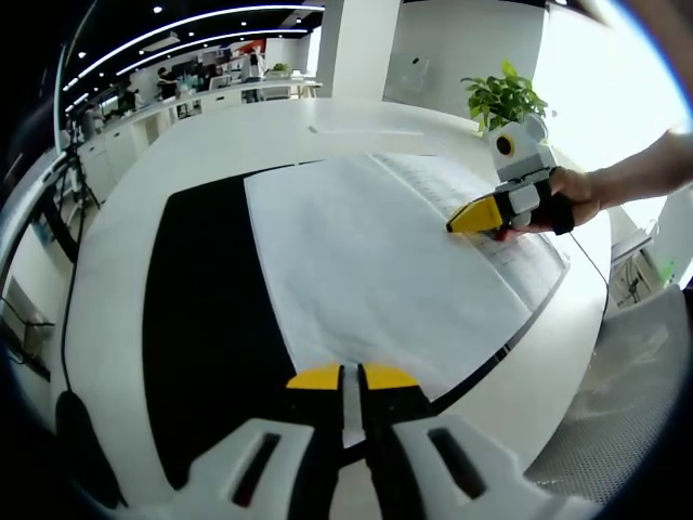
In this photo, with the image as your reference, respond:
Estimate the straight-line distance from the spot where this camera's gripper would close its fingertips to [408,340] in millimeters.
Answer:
41

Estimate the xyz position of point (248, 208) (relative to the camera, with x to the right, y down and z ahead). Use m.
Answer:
(-0.106, -0.053, 0.216)

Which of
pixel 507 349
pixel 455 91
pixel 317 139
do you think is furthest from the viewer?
pixel 455 91

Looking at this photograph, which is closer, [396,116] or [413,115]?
[396,116]

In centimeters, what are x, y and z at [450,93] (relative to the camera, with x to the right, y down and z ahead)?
(126.3, -208.7, 210.4)

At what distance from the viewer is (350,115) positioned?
0.577m

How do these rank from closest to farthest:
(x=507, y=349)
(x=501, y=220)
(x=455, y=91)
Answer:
(x=507, y=349) < (x=501, y=220) < (x=455, y=91)

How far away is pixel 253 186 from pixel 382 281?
18.9 cm

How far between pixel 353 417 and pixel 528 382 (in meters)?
0.138

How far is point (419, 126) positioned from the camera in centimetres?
60.6

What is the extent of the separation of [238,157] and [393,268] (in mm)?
304

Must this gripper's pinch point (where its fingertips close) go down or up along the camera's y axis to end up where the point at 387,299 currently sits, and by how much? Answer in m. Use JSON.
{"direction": "up", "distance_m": 0.031}

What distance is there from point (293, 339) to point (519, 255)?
0.779 feet

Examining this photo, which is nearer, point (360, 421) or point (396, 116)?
point (360, 421)

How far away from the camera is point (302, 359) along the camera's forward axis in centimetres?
12.3

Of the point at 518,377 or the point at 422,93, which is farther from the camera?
the point at 422,93

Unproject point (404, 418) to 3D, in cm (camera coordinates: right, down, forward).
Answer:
(1.7, 5.2, 6.0)

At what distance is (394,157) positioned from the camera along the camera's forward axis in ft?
1.052

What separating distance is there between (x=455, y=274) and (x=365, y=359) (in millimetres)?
104

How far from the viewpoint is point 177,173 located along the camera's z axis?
27.2 centimetres

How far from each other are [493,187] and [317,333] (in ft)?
1.290

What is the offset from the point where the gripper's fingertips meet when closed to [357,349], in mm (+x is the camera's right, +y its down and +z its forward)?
(1, -4, 16)

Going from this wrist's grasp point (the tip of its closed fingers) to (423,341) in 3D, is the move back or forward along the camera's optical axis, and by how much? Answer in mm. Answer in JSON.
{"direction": "forward", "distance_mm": 21}

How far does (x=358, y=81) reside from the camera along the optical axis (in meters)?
2.212

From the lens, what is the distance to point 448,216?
0.230 m

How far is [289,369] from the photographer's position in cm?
11.9

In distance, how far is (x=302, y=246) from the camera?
186 mm
